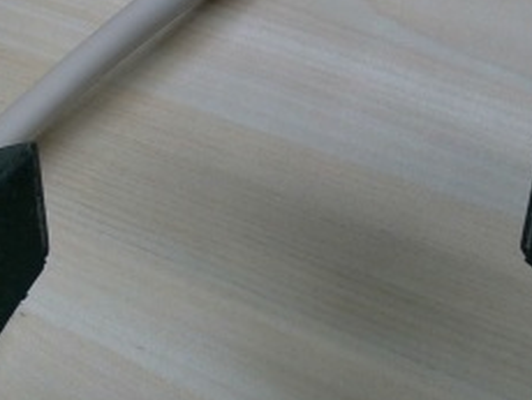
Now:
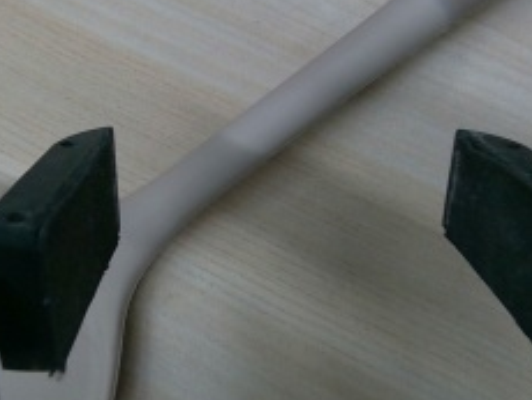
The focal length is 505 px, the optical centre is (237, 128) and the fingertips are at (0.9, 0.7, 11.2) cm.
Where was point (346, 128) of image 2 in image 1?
[157, 80]
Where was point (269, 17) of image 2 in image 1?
[95, 5]
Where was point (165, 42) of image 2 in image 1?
[19, 33]
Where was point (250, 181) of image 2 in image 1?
[83, 125]
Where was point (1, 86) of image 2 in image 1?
out of view
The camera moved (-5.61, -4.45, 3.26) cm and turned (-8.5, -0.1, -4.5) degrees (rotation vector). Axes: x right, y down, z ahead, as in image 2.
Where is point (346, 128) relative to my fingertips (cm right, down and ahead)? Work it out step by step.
In image 1: (157, 80)
Lens distortion: small
With the camera's turn undone = (157, 80) rotated by (8.5, 0.1, 4.5) degrees = (163, -3)
Disparity in x = 163 - 346 = -183 px
Pixels from centre = 163 - 237 = -74 px
Depth = (focal length · move right - pixels from centre · move ahead) / disparity = (505 · (-5.61) - (-74) · 3.26) / (-183) = (-2833.05 - (-241.24)) / (-183) = -2591.81 / (-183) = 14.2 cm
Right of the camera = (x - centre x) · depth / focal length = (346 - 237) · 14.2 / 505 = 3.1 cm
Down from the camera = (y - centre y) · depth / focal length = (128 - 128) · 14.2 / 505 = 0.0 cm
From the fingertips = (right, down, depth) - fingertips = (3.1, 0.0, 14.2) - (0.9, 0.7, 11.2) = (2.2, -0.7, 3.0) cm
Between the fingers? no
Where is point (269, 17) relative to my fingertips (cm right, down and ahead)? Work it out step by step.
In image 1: (95, 5)
Lens distortion: small
With the camera's turn undone = (95, 5) rotated by (8.5, 0.1, 4.5) degrees = (102, -89)
Disparity in x = 102 - 269 = -167 px
Pixels from centre = 102 - 237 = -135 px
Depth = (focal length · move right - pixels from centre · move ahead) / disparity = (505 · (-5.61) - (-135) · 3.26) / (-167) = (-2833.05 - (-440.1)) / (-167) = -2392.95 / (-167) = 14.3 cm
Right of the camera = (x - centre x) · depth / focal length = (269 - 237) · 14.3 / 505 = 0.9 cm
Down from the camera = (y - centre y) · depth / focal length = (17 - 128) · 14.3 / 505 = -3.1 cm
From the fingertips = (right, down, depth) - fingertips = (0.9, -3.1, 14.3) - (0.9, 0.7, 11.2) = (0.0, -3.8, 3.1) cm
Between the fingers? no
